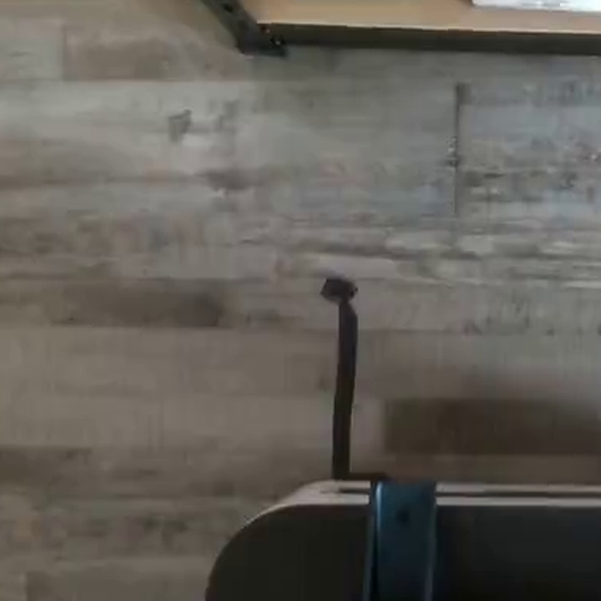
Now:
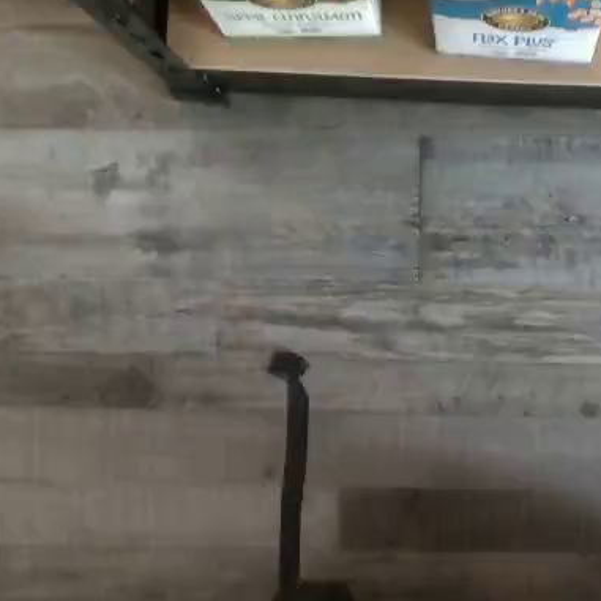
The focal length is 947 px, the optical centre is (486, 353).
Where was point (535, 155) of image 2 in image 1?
[559, 100]
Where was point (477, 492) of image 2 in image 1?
[506, 402]
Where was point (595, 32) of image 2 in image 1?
out of view
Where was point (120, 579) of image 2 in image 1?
[194, 476]
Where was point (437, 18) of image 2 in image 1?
out of view
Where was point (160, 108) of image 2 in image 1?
[227, 60]
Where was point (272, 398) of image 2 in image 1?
[325, 319]
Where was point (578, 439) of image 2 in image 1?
[596, 355]
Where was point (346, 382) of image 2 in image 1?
[390, 304]
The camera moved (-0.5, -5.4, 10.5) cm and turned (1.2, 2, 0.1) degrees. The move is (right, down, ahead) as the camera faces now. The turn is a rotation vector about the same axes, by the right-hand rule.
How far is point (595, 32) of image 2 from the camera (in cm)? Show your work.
In image 1: out of view, so can't triangulate
Depth by eye ≈ 70.1 cm
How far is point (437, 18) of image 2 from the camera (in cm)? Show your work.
In image 1: out of view, so can't triangulate
Depth by eye ≈ 70.0 cm
